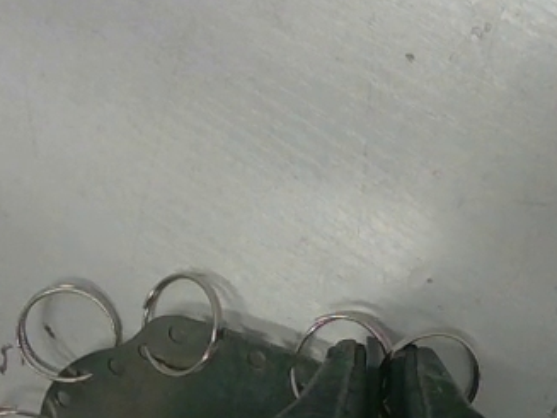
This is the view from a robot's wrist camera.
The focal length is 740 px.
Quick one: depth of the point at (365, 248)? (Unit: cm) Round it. ~15 cm
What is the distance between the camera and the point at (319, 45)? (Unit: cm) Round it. ~15 cm
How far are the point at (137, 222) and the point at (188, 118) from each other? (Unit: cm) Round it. ~3 cm
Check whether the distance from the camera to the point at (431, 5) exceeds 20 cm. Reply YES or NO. NO
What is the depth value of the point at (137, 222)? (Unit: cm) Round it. ~17 cm
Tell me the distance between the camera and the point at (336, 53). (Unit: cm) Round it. ~15 cm
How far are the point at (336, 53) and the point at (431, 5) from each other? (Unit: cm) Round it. ~2 cm
